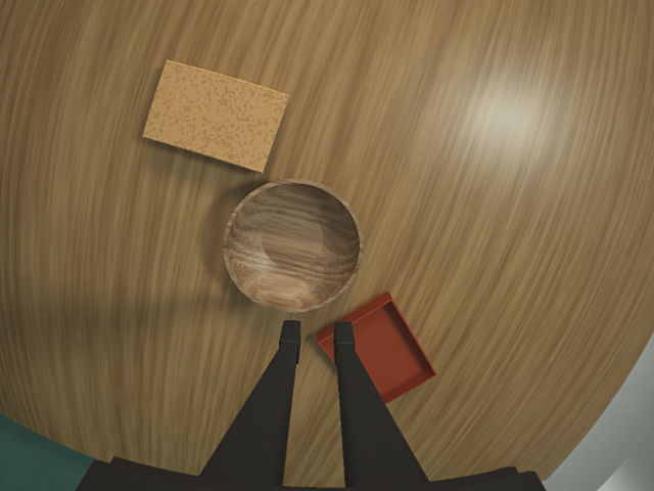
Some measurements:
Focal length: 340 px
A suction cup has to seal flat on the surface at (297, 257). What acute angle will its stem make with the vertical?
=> 0 deg
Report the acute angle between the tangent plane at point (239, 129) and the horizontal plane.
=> 0 deg
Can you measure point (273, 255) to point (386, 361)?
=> 136mm
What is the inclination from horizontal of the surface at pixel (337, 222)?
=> 35 deg
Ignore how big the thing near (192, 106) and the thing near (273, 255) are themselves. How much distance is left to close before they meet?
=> 7mm
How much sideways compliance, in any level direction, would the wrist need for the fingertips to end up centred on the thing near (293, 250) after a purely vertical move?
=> 36mm
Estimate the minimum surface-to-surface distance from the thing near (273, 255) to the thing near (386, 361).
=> 33mm
